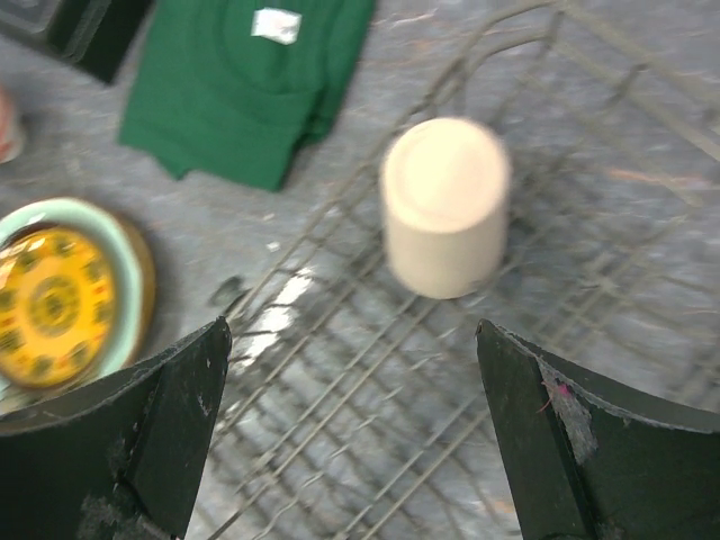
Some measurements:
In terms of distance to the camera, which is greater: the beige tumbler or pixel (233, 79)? pixel (233, 79)
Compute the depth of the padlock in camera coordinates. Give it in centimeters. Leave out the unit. Not visible
